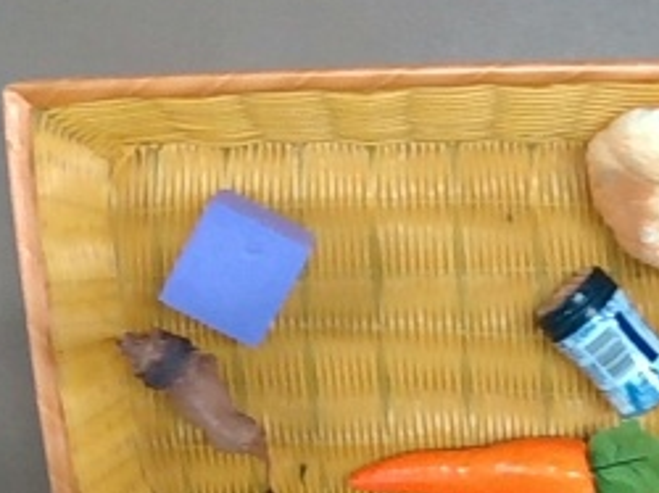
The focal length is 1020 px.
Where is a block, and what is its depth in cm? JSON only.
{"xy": [241, 262], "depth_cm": 53.6}
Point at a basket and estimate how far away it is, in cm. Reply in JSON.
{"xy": [433, 183], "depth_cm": 58.9}
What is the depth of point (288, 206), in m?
0.591
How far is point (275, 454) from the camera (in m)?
0.618
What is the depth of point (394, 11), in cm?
57.9
